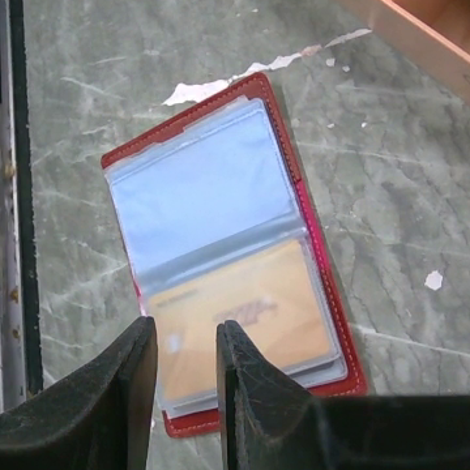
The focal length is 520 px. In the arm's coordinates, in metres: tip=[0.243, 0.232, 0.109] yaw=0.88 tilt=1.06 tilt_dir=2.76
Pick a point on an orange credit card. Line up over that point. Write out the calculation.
Orange credit card: at (264, 290)
Where the gripper would land: (292, 322)
Gap right in the picture: about -0.014 m
Gap up in the picture: about 0.014 m
Picture right, in the arm's axes = (cos(yaw), sin(yaw)) = (cos(0.88), sin(0.88)) = (0.637, 0.771)
Picture up, in the arm's axes = (-sin(yaw), cos(yaw)) = (-0.771, 0.637)
Move = gap right * picture right + gap up * picture up = -0.014 * (0.637, 0.771) + 0.014 * (-0.771, 0.637) = (-0.020, -0.002) m
Goal = tip + move = (0.243, 0.232) + (-0.020, -0.002) = (0.223, 0.230) m
Distance to move = sqrt((-0.020)^2 + (-0.002)^2) = 0.02010 m
Lined up before the move (within 0.02 m)? 0.02010 >= 0.02, so no
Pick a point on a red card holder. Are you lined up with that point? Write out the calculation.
Red card holder: at (255, 86)
Where the gripper would land: (292, 322)
Gap right in the picture: about -0.018 m
Gap up in the picture: about 0.113 m
Picture right, in the arm's axes = (cos(yaw), sin(yaw)) = (cos(0.88), sin(0.88)) = (0.637, 0.771)
Picture up, in the arm's axes = (-sin(yaw), cos(yaw)) = (-0.771, 0.637)
Move = gap right * picture right + gap up * picture up = -0.018 * (0.637, 0.771) + 0.113 * (-0.771, 0.637) = (-0.099, 0.058) m
Goal = tip + move = (0.243, 0.232) + (-0.099, 0.058) = (0.144, 0.290) m
Distance to move = sqrt((-0.099)^2 + 0.058^2) = 0.115 m
Lined up (within 0.02 m)? 0.115 >= 0.02, so no
